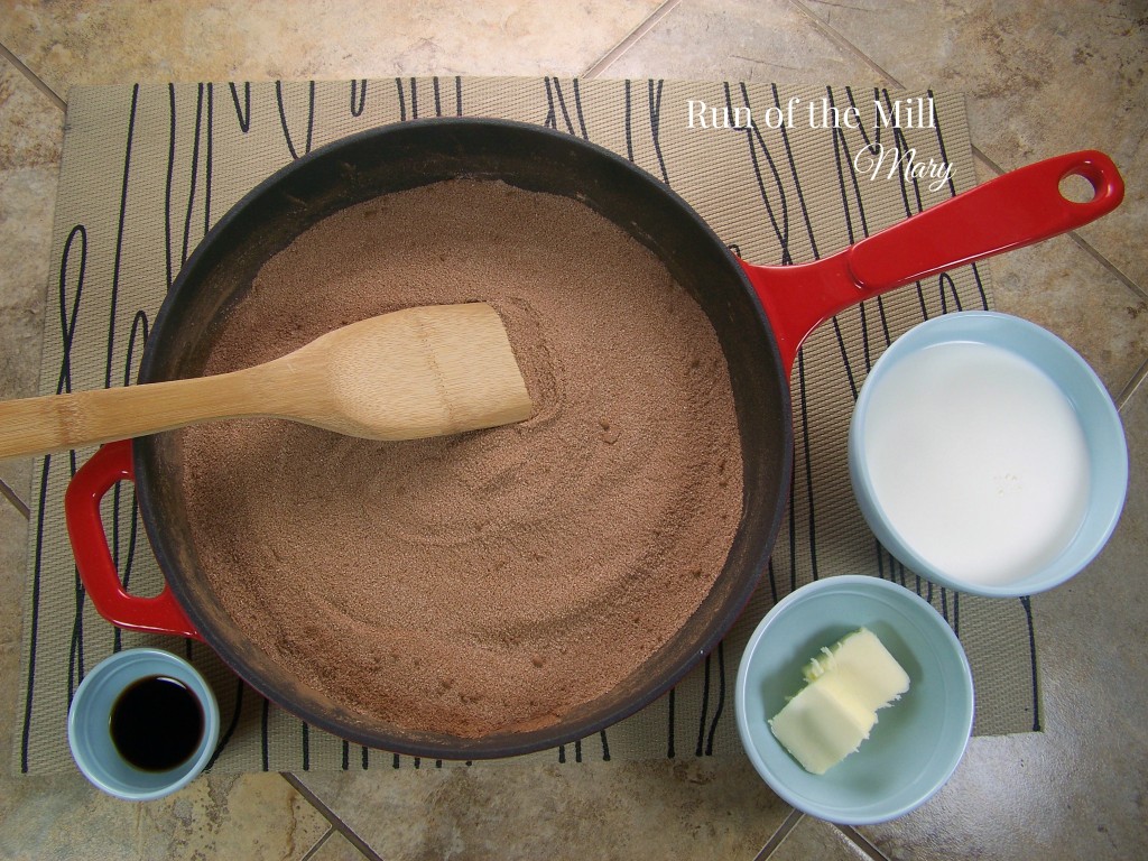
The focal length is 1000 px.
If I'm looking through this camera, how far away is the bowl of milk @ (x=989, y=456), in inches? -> Roughly 17.8 inches.
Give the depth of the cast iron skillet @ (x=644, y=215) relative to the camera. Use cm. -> I'd estimate 44.2 centimeters.
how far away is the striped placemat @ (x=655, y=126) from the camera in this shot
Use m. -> It's 0.508 meters away.
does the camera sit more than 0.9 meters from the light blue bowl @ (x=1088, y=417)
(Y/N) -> N
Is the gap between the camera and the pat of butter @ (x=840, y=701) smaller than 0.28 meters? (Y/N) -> N
